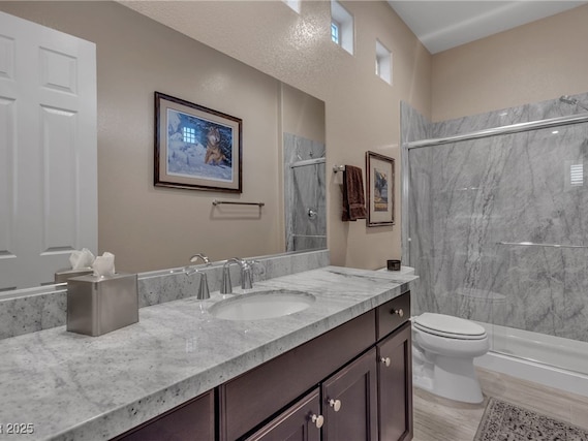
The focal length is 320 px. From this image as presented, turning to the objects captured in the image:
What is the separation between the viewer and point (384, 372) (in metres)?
1.30

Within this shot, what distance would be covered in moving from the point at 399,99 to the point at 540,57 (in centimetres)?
136

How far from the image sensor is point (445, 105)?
3381mm

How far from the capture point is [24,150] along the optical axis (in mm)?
865

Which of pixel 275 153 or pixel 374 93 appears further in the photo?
pixel 374 93

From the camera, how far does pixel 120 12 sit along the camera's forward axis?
108 cm

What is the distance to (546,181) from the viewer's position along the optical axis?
8.79ft

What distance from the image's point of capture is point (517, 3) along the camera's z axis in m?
2.59

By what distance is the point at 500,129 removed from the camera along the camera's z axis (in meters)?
2.48

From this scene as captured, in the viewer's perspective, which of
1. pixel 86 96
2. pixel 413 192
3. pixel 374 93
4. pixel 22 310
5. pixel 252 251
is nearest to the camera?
pixel 22 310

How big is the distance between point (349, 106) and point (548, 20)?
2222 millimetres

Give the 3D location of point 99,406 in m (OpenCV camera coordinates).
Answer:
(-0.30, 0.29, 0.50)

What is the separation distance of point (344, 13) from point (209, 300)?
83.0 inches

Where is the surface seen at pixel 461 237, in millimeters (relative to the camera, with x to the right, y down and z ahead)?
(1647, 163, 3035)

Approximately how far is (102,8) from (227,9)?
55cm

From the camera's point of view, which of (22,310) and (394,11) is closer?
(22,310)

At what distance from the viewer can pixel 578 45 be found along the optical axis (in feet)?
8.60

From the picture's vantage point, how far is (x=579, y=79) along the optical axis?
2616 mm

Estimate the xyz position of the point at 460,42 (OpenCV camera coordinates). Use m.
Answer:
(1.73, -1.84, 3.20)

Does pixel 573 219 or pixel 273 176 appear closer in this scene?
pixel 273 176

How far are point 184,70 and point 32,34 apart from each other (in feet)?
1.52

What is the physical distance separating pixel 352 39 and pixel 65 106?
76.3 inches

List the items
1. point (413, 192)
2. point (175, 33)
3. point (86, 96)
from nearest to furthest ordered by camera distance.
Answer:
point (86, 96), point (175, 33), point (413, 192)
